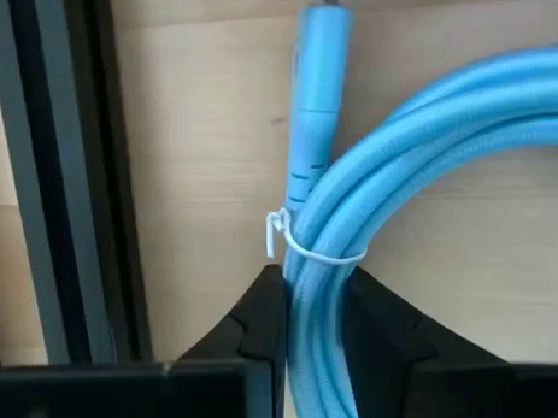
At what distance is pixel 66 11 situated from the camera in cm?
8.6

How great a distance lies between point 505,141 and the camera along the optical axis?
2.94 inches

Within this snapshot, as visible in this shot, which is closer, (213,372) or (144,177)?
(213,372)

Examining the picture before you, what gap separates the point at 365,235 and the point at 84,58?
0.253 feet

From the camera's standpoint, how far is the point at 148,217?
0.342 ft

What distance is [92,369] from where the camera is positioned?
0.117ft

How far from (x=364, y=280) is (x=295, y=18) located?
62mm

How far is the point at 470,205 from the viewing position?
0.095 meters

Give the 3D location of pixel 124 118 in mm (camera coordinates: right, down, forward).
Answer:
(-39, -23, 97)

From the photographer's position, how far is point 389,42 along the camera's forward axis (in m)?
0.087

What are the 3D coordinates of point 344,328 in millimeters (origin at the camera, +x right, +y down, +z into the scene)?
(15, 28, 92)

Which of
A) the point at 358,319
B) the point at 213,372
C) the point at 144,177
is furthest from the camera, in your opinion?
the point at 144,177

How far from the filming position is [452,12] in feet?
0.274

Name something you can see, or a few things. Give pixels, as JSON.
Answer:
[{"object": "white tie", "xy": [289, 242]}]

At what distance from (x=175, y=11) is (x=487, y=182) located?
0.272 feet

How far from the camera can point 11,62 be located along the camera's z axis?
8.9 centimetres

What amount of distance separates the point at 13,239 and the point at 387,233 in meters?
0.107

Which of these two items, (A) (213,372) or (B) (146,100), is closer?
(A) (213,372)
